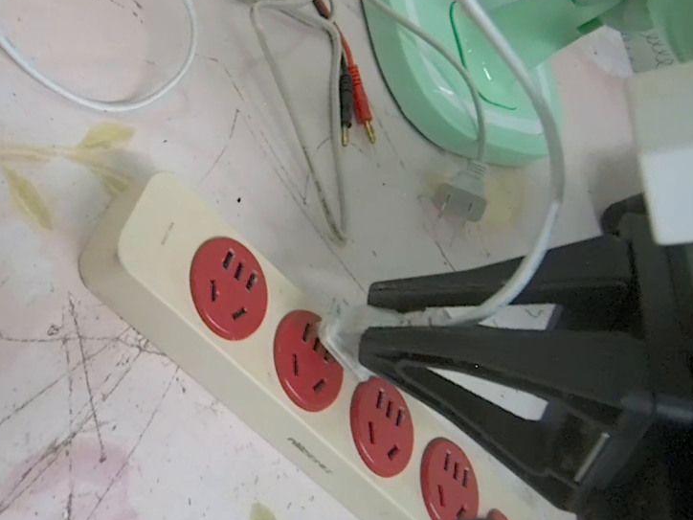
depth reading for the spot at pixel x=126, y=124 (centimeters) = 26.3
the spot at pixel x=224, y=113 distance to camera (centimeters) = 31.1
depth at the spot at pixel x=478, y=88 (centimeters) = 44.4
